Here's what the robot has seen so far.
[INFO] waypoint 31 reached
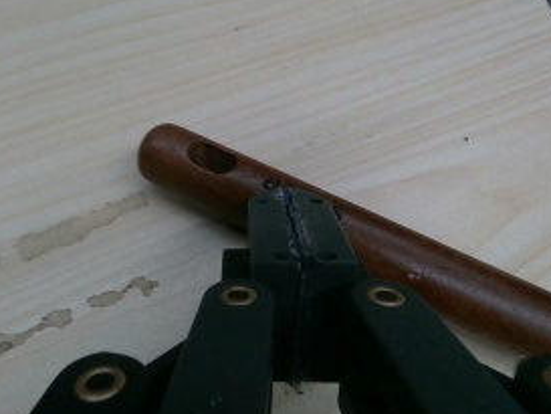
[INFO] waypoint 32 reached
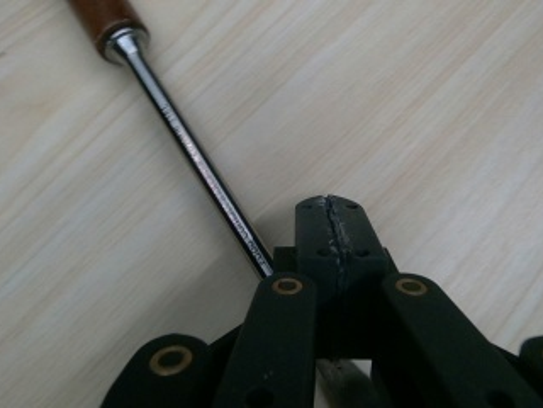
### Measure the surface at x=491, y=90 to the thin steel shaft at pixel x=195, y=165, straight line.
It comes to 10.9cm.

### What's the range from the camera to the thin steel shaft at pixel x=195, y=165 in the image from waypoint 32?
It's 11.8cm away.

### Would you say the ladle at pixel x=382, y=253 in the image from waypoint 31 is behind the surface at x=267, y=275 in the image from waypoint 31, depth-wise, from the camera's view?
yes

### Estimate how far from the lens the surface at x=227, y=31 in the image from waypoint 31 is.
Close to 16.5cm.

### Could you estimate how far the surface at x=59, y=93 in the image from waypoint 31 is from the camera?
Approximately 14.6cm.

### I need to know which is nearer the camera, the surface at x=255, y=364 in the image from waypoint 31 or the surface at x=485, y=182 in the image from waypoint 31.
It's the surface at x=255, y=364 in the image from waypoint 31.

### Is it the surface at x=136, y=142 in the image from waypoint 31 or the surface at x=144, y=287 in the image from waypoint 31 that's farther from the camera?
The farther one is the surface at x=136, y=142 in the image from waypoint 31.

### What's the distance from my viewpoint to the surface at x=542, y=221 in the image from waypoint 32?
Approximately 11.9cm.

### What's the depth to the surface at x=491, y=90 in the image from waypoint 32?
Somewhere near 12.9cm.

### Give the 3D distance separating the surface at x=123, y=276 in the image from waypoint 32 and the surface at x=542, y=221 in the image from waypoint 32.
About 13.8cm apart.

